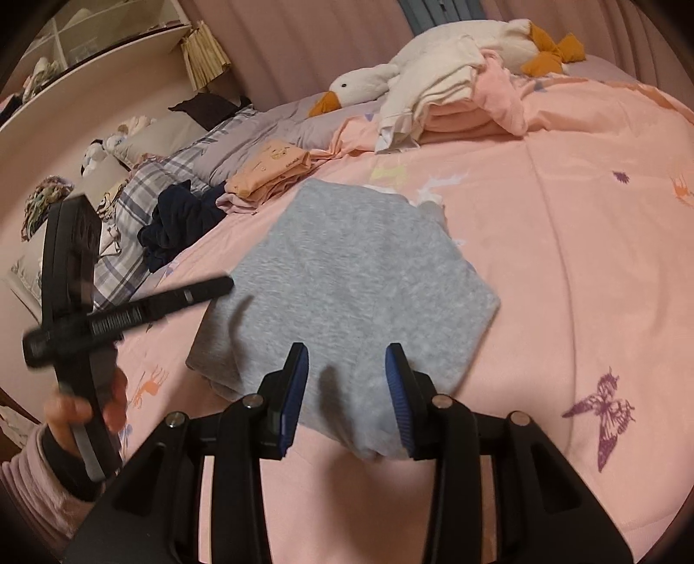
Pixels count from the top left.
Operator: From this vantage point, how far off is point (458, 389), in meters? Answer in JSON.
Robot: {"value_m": 0.144}
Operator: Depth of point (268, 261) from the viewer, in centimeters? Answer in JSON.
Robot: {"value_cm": 23.4}
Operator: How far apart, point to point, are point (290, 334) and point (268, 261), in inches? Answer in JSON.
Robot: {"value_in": 3.2}
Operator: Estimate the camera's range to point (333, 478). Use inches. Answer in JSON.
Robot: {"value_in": 5.2}
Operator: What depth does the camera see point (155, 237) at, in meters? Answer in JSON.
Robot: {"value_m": 0.527}
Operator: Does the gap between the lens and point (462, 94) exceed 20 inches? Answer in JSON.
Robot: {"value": false}
